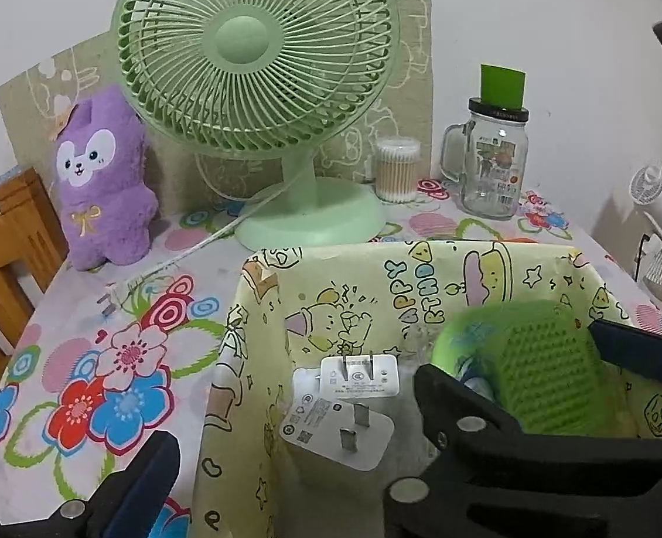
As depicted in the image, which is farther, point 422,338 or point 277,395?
point 422,338

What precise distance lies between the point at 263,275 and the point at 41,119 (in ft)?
1.48

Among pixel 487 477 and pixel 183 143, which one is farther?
pixel 183 143

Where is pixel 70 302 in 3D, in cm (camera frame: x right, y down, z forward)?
(-29.5, 2.5, 33.2)

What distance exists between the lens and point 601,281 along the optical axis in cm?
16.0

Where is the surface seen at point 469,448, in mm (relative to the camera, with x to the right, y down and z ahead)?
(31, 37, 66)

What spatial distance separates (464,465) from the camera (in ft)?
0.22

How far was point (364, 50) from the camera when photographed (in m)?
0.23

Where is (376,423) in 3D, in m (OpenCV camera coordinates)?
(0.020, 0.064, 0.141)

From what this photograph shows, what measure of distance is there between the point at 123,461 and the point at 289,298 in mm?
156

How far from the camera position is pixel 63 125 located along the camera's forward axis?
1.084 ft

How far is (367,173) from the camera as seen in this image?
1.678 feet

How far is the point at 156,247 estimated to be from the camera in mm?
408

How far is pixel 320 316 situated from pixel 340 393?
0.160 feet

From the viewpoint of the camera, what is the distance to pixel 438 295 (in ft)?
0.65

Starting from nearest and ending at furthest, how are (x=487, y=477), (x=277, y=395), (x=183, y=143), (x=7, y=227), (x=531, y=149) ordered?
(x=487, y=477) → (x=277, y=395) → (x=183, y=143) → (x=7, y=227) → (x=531, y=149)

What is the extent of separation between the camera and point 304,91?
0.772 ft

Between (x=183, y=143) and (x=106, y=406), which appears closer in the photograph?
(x=106, y=406)

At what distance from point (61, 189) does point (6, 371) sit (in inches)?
8.63

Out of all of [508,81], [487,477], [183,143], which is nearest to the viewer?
[487,477]

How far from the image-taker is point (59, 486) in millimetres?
162

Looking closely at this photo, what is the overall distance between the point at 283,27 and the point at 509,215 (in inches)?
13.34

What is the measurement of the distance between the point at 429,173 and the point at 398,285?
0.39 meters
